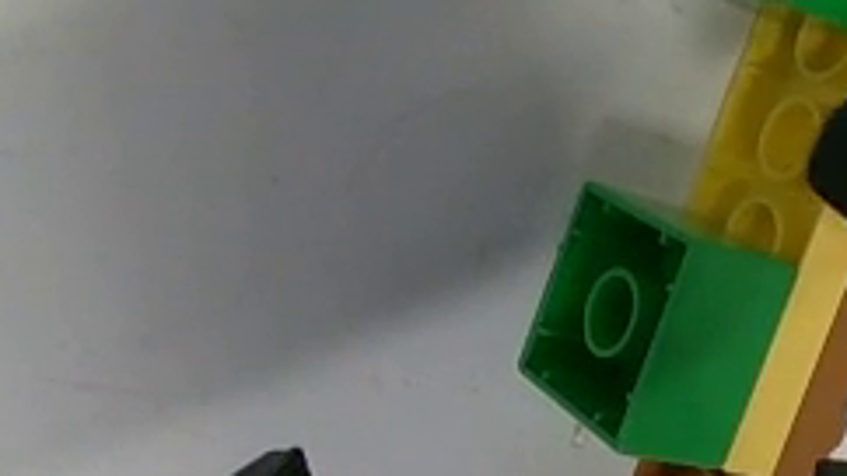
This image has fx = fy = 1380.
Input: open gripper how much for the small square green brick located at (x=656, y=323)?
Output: 3.2 cm.
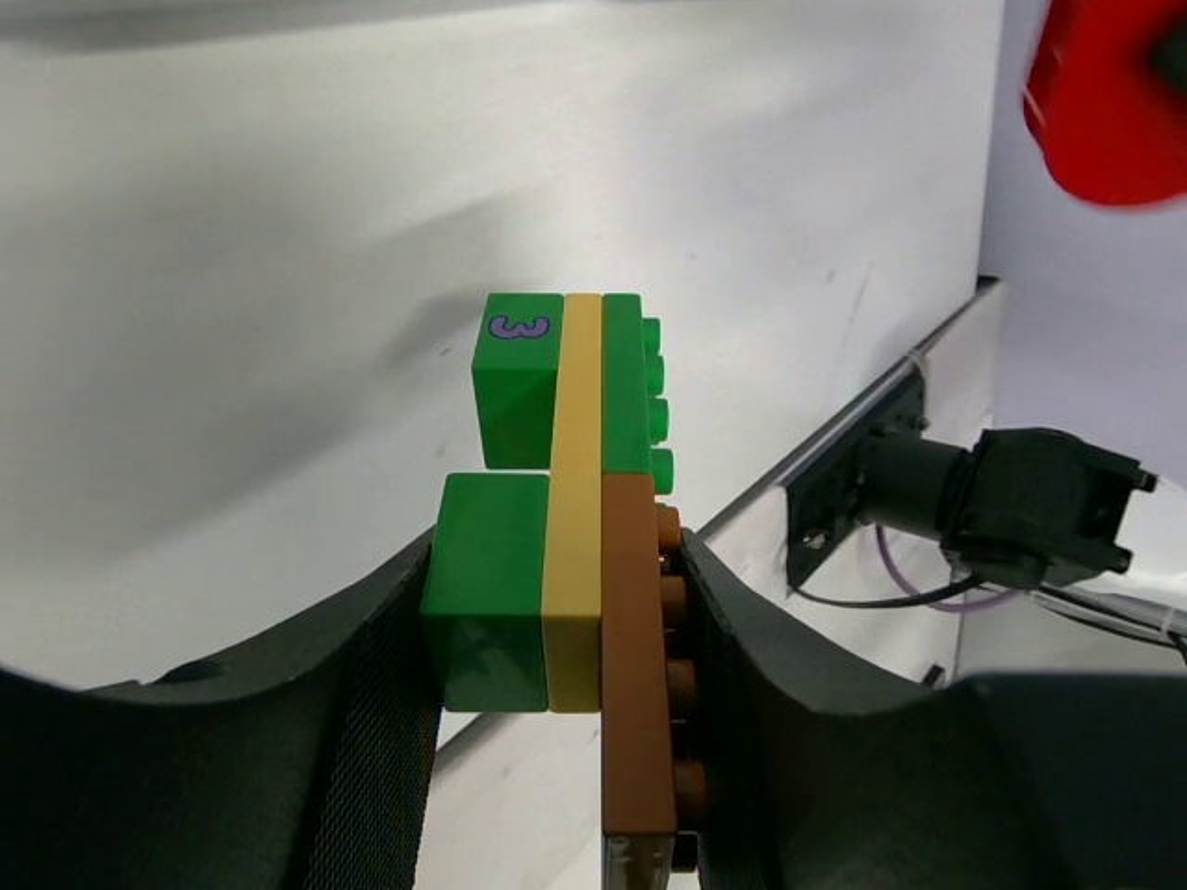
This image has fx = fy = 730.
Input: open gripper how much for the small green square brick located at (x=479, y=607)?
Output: 1.9 cm.
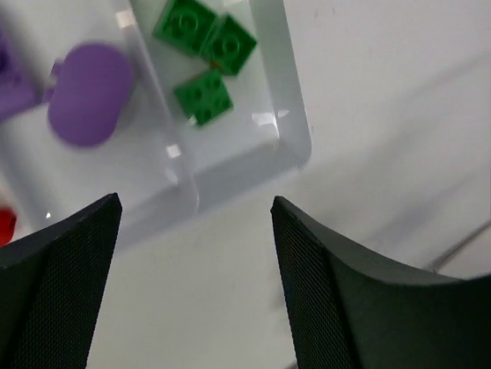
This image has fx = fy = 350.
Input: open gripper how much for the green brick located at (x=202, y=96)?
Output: 3.4 cm.
